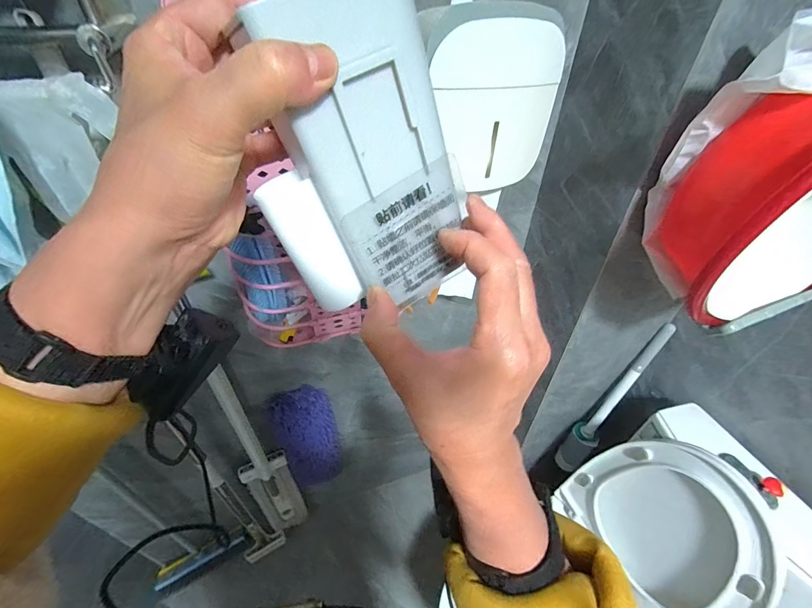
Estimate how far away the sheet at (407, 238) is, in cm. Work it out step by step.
Edge pixels: (349, 260), (464, 192)
Real size: about 7.4 cm
Size in the image = sqrt((464 - 349)^2 + (260 - 192)^2) = 134 px
Focal length: about 360 px
Distance from the camera = focal length * real size / size in the image = 360 * 7.4 / 134 = 19.9 cm
